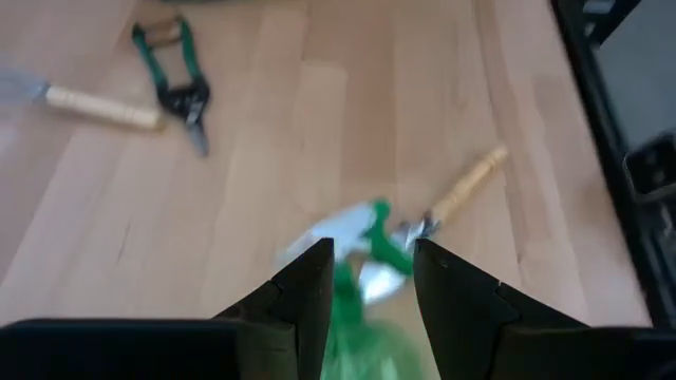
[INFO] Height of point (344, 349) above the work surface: 2 inches
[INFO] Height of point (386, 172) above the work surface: 0 inches
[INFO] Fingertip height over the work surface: 6 inches
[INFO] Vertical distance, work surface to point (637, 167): 1 inch
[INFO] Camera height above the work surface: 10 inches
